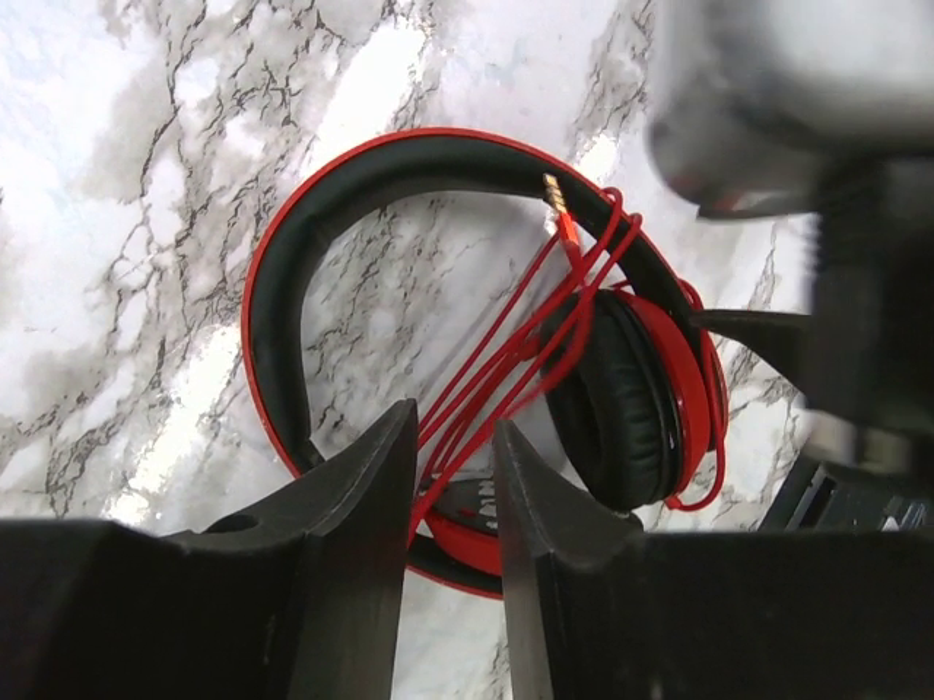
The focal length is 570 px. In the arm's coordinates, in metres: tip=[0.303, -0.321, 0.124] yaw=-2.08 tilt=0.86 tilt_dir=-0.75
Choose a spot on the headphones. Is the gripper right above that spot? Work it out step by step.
Headphones: at (631, 411)
Going straight down, the gripper lands at: (392, 389)
Error right in the image ≈ 0.071 m
Error up in the image ≈ -0.003 m
Image right, in the arm's axes = (cos(yaw), sin(yaw)) = (cos(-2.08), sin(-2.08)) = (-0.487, -0.873)
Image up, in the arm's axes = (-sin(yaw), cos(yaw)) = (0.873, -0.487)
Move = error right · image right + error up · image up = 0.071 · (-0.487, -0.873) + (-0.003) · (0.873, -0.487) = (-0.037, -0.061) m
Target = tip + move = (0.303, -0.321) + (-0.037, -0.061) = (0.266, -0.382) m
Length of the move = √((-0.037)² + (-0.061)²) = 0.071 m
Lined up (within 0.02 m)? 0.071 ≥ 0.02, so no
